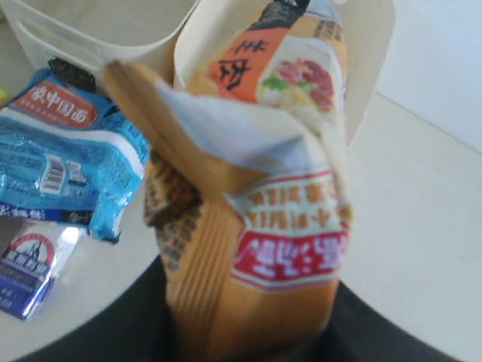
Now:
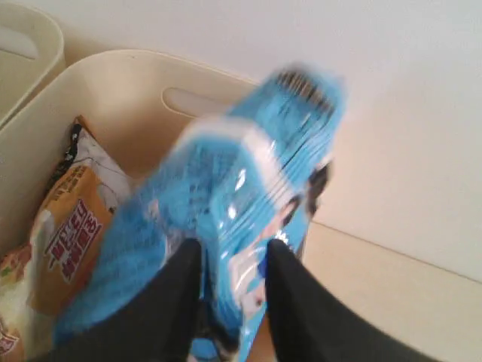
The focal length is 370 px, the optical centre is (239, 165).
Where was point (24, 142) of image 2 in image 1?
out of view
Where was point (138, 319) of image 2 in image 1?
on the gripper
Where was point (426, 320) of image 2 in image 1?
[420, 153]
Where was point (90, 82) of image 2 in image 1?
out of view
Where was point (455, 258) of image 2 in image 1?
[450, 119]
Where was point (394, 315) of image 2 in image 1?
[401, 147]
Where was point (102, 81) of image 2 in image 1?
out of view
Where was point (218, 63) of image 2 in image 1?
out of view
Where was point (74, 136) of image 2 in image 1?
out of view
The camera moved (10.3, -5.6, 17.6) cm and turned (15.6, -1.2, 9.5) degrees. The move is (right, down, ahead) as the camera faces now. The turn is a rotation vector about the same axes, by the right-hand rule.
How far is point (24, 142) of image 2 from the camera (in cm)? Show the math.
Match in image 1: out of view, so can't triangulate
Estimated depth ≈ 22.6 cm
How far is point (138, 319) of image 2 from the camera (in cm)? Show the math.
Match in image 1: it moves with the camera, so can't triangulate
Estimated depth ≈ 7.2 cm
